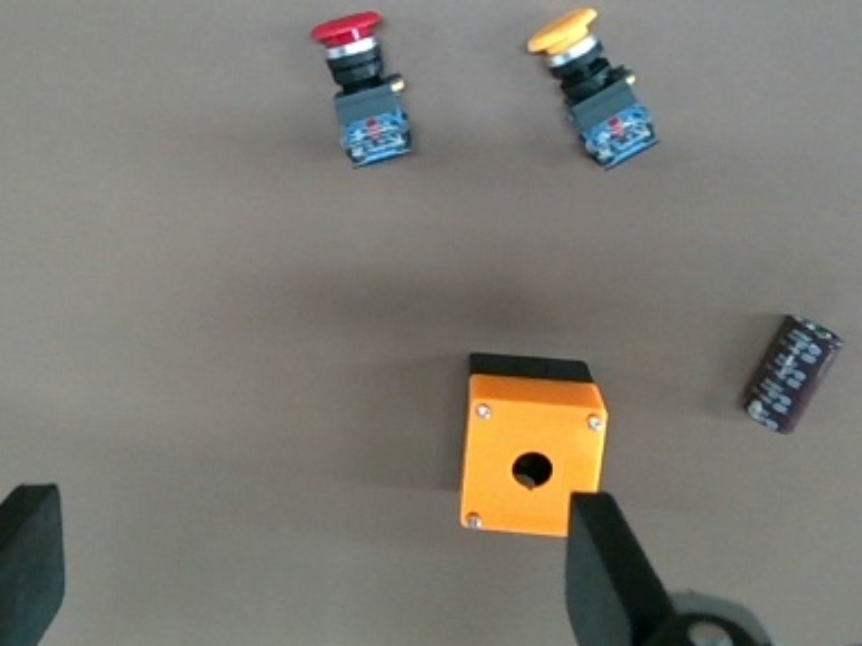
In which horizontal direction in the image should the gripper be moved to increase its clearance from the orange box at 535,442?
left
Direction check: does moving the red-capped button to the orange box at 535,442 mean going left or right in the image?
right
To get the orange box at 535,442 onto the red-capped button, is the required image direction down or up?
up
